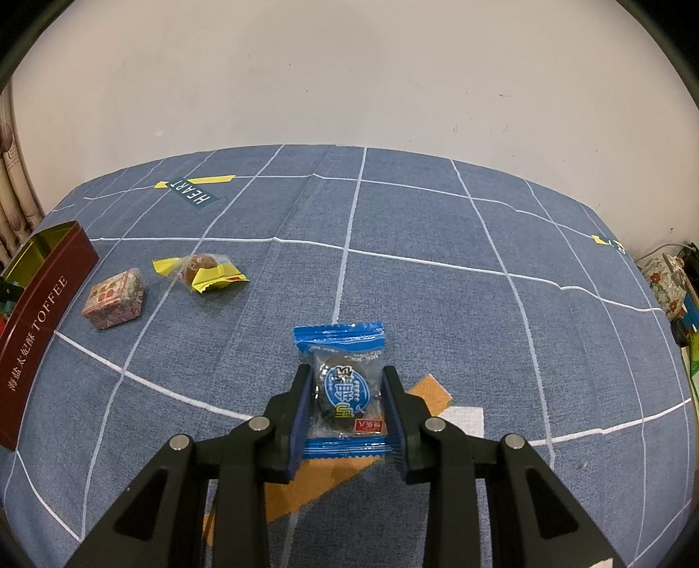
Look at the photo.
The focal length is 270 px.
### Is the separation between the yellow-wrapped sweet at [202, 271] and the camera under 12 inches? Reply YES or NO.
YES

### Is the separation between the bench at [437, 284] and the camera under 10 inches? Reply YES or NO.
YES

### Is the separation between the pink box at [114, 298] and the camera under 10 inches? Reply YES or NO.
YES

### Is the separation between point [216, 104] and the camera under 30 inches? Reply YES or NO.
YES

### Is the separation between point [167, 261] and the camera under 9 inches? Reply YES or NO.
YES

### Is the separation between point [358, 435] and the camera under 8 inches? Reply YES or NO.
YES

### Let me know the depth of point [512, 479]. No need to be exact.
2 inches

